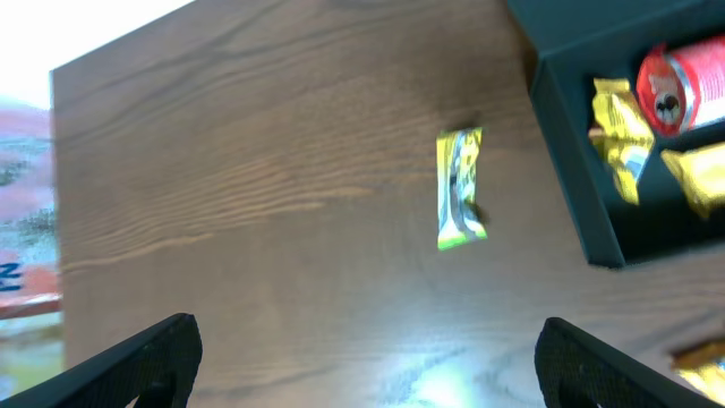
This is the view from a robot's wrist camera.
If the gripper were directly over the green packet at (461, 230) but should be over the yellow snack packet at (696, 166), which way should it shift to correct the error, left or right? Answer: Right.
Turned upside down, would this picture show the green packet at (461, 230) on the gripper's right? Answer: No.
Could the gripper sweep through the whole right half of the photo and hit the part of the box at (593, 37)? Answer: Yes.
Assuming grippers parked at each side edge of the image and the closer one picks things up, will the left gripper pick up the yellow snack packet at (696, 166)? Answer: No.
